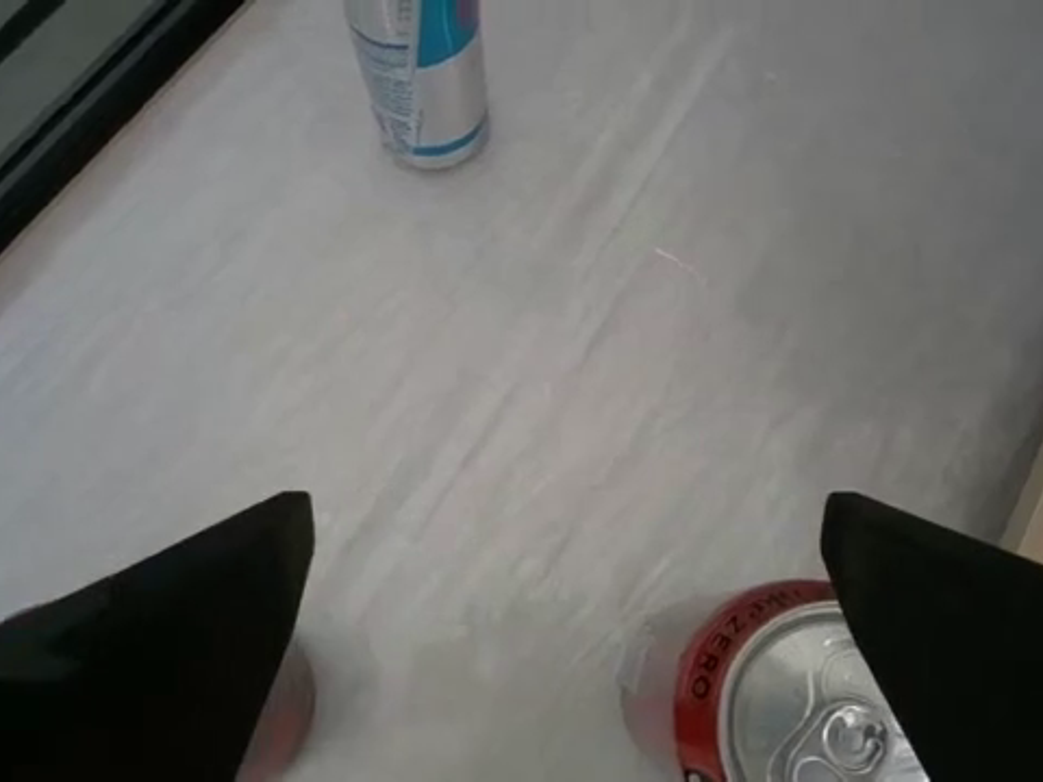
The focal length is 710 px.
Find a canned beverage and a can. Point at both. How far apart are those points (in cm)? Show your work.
Canned beverage: pixel (755, 704), depth ≈ 14.5 cm
Can: pixel (416, 35), depth ≈ 25.6 cm
Gap in the image plane ≈ 21.3 cm
Depth gap = 25.6 - 14.5 = 11.1 cm
Distance = √(gap in the image plane² + depth gap²) = √(21.3² + 11.1²) = 24.0 cm
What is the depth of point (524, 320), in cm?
30.7
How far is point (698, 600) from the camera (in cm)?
26.6
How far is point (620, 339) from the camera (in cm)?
30.2
